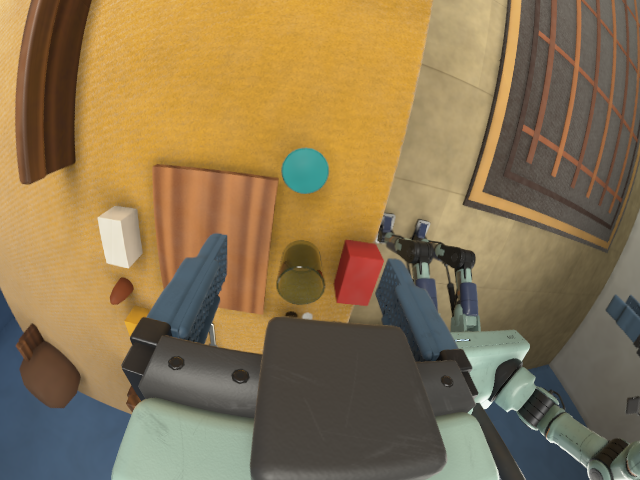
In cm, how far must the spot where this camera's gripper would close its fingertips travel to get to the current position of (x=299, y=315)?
42.2

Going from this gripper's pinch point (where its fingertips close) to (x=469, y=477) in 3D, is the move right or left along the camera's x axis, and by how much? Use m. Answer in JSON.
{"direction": "right", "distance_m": 0.044}

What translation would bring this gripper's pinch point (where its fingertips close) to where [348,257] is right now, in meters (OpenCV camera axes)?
(0.054, 0.012, 0.270)

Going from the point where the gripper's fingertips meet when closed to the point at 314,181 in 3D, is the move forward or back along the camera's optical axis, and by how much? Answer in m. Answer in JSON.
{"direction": "forward", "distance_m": 0.204}

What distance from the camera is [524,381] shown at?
1.659ft

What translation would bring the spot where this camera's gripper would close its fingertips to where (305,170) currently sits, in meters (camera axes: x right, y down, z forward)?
(-0.011, -0.110, 0.195)

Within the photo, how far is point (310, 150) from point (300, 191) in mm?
60

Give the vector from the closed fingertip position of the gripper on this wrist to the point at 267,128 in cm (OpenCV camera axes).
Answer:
(-7.2, -18.7, 22.1)

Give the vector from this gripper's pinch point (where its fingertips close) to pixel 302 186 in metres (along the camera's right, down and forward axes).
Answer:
(-0.016, -0.090, 0.207)

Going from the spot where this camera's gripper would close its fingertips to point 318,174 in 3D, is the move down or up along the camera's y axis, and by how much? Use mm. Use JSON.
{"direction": "up", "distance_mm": 106}

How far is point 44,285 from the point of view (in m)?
0.497

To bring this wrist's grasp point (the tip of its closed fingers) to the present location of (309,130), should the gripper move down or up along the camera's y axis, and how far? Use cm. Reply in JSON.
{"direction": "up", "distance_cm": 18.4}

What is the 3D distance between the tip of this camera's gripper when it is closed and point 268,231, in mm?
294

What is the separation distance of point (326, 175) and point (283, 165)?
0.199 ft

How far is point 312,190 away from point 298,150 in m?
0.060

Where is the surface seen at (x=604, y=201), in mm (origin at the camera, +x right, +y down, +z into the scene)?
(2322, -314, 1246)

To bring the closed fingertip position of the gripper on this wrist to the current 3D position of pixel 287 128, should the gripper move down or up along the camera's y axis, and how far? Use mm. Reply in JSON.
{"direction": "up", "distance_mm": 187}

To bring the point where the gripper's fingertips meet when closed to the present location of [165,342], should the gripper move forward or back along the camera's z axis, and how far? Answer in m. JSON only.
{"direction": "back", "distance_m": 0.095}

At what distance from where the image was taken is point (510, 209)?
1.242 metres

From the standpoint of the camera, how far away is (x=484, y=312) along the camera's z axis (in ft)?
5.400
